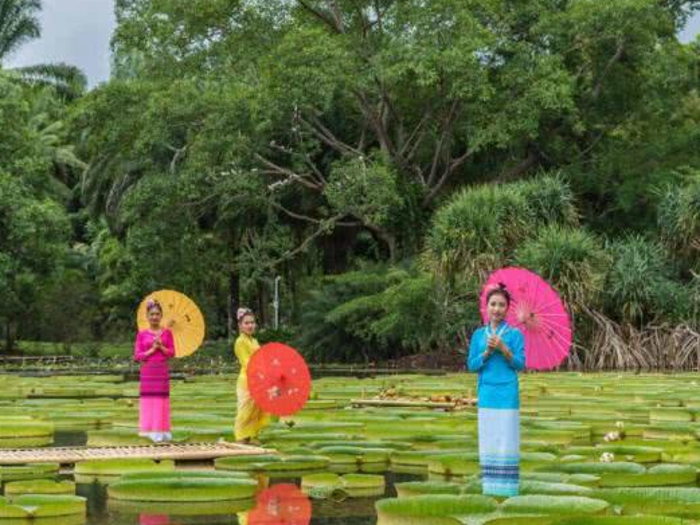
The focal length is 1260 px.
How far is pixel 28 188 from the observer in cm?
3599

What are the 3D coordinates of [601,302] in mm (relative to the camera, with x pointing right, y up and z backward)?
(5179, -831, -25896)

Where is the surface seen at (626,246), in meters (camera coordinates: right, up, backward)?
(5.94, 0.35, -26.96)

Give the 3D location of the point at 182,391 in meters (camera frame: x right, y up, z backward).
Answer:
(-2.30, -1.76, -17.16)

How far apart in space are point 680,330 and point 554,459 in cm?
1724

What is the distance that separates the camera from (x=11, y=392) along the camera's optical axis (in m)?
17.0

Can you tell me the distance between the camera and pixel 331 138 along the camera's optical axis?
110 feet

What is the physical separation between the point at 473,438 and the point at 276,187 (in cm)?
2418

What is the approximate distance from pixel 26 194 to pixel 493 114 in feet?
45.7

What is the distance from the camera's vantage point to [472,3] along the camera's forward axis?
99.5 ft

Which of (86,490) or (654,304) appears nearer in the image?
(86,490)

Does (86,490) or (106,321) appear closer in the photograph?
(86,490)

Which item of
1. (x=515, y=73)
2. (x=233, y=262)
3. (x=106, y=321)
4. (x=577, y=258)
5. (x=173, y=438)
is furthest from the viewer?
(x=106, y=321)

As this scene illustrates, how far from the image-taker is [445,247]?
26.5 metres

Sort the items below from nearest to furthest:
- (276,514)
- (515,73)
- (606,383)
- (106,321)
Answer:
(276,514)
(606,383)
(515,73)
(106,321)

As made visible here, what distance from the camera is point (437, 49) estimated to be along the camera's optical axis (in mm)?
29673

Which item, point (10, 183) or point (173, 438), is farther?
point (10, 183)

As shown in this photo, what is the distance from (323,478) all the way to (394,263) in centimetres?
2433

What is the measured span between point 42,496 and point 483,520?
237cm

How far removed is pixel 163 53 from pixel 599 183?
1223 cm

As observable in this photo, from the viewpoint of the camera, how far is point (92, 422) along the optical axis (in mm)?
12241

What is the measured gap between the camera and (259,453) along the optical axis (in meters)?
9.14

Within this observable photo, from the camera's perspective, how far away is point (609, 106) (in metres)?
34.3
